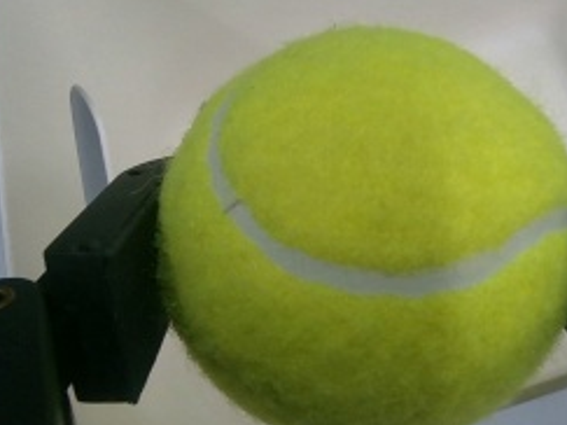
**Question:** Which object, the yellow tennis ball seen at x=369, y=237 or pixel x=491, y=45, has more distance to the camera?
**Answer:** pixel x=491, y=45

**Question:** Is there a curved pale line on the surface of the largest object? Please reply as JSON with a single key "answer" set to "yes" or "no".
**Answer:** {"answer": "yes"}

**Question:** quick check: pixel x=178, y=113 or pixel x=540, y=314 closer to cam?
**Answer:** pixel x=540, y=314

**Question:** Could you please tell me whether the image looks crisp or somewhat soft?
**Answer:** Somewhat soft

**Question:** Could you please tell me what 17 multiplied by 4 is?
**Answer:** It is 68

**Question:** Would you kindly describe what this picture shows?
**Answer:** A close-up of a fuzzy yellow-green tennis ball beside a black gripper finger, with a pale, off-white background behind them.

